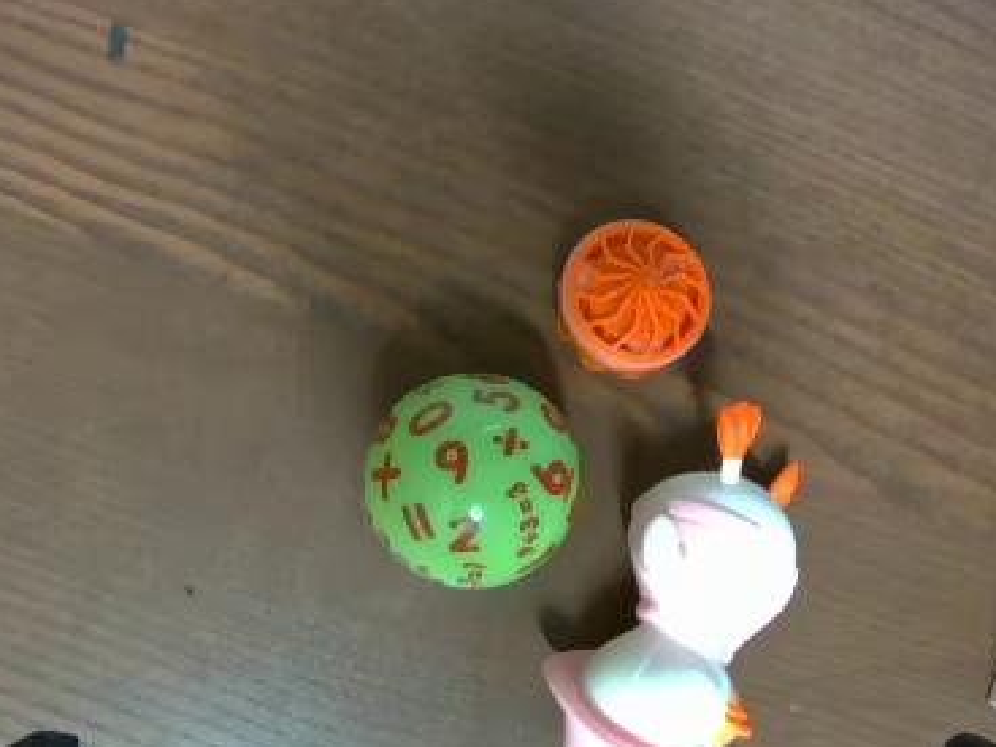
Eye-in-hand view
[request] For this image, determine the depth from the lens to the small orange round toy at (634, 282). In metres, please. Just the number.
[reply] 0.297
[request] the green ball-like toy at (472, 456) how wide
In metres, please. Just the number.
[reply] 0.061
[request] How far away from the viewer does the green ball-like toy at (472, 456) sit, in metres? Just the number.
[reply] 0.242
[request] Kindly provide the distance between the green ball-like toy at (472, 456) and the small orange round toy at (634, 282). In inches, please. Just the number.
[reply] 3.8
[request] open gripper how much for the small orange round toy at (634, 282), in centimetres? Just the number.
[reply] 5.2
